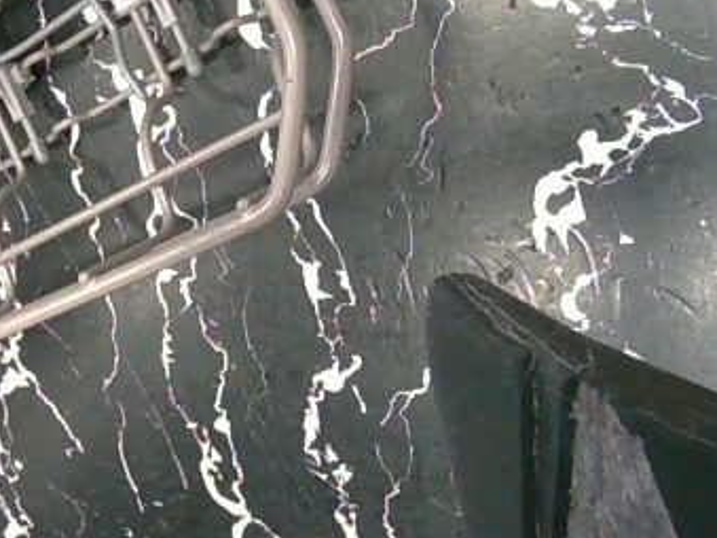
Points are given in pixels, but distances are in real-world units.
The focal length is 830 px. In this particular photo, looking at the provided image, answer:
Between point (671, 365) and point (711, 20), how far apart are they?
108mm

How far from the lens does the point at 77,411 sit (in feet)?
1.228

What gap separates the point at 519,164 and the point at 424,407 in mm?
97

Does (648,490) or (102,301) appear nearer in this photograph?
(648,490)

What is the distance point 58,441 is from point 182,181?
0.150 metres

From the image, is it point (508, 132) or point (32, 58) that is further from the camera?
point (32, 58)

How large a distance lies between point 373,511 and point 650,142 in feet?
0.566

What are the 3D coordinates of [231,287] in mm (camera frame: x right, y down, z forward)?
(-51, 7, 329)

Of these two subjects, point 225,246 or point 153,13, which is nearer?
point 153,13

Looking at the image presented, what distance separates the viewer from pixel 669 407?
91 millimetres

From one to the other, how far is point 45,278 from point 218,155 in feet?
0.355

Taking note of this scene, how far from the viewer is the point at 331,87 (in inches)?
11.33

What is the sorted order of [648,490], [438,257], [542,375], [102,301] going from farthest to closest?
[102,301]
[438,257]
[542,375]
[648,490]

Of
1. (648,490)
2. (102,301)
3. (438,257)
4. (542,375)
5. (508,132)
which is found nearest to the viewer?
(648,490)

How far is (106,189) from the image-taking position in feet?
1.097

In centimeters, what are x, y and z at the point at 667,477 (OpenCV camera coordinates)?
(2.7, 1.8, 8.0)

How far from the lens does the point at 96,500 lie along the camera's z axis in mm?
386

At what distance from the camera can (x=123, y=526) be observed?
1.263 ft

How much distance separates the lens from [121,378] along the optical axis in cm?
36.0

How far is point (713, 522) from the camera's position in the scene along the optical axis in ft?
0.243

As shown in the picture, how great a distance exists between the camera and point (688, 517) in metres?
0.077

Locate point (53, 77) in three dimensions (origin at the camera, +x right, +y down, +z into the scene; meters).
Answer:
(-0.126, -0.079, 0.325)

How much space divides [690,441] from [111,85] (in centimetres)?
28.5
